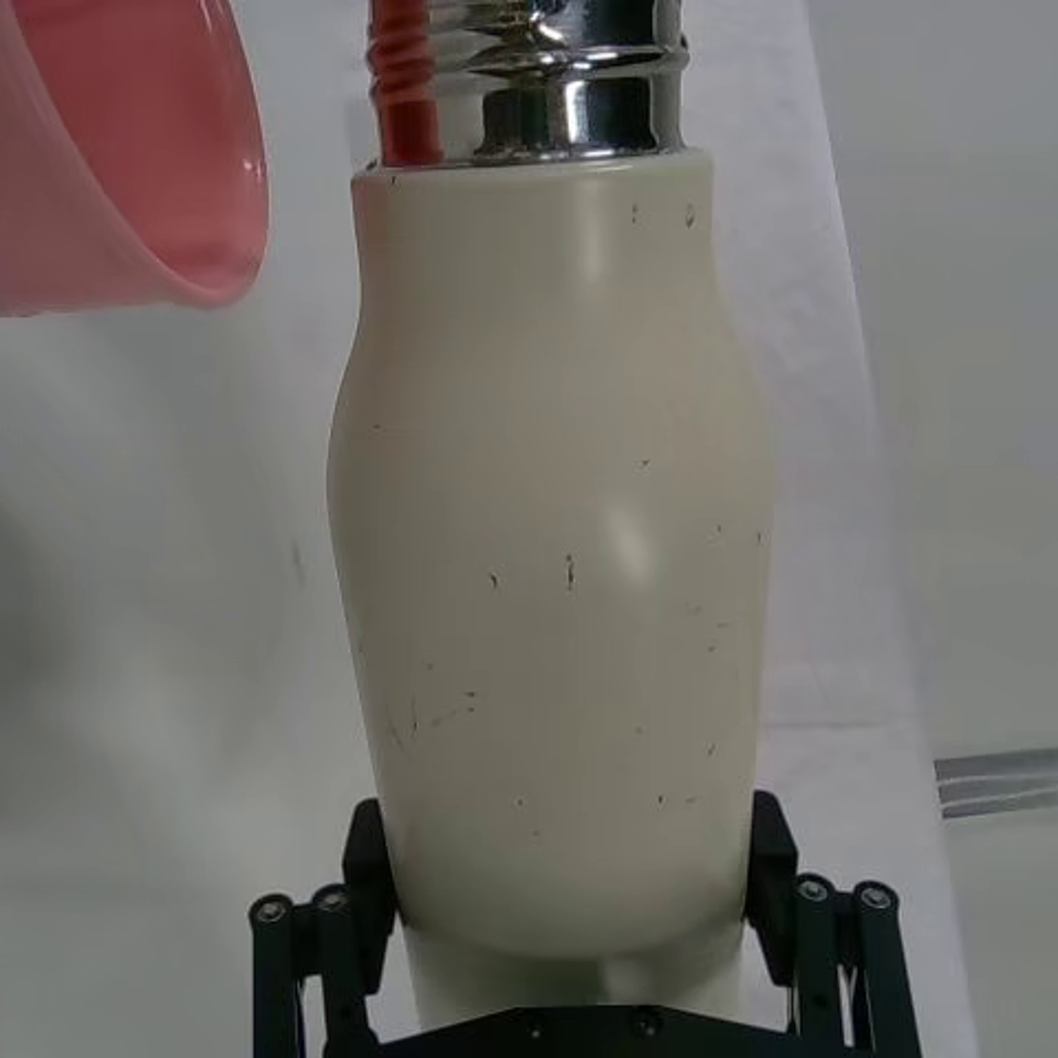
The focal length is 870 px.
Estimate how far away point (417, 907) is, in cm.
15.3
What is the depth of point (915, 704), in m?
0.513
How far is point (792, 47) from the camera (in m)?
0.537
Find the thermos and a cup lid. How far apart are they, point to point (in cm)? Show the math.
Thermos: at (560, 574), depth ≈ 11.7 cm
Cup lid: at (31, 155), depth ≈ 8.7 cm
Offset across the image ≈ 7.0 cm
Depth offset = 11.7 - 8.7 = 3.0 cm
Straight-line distance = sqrt(offset across the image^2 + depth offset^2) = sqrt(7.0^2 + 3.0^2) = 7.6 cm
